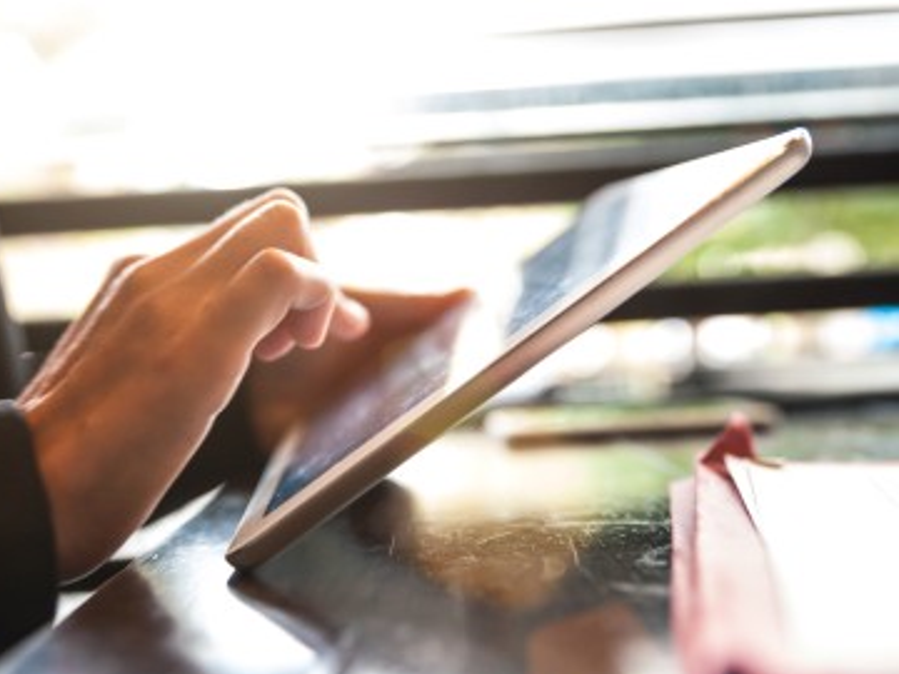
Okay, and how long is the white tablet seen at (503, 335)?
[A] 0.45 metres
[B] 0.23 metres
B
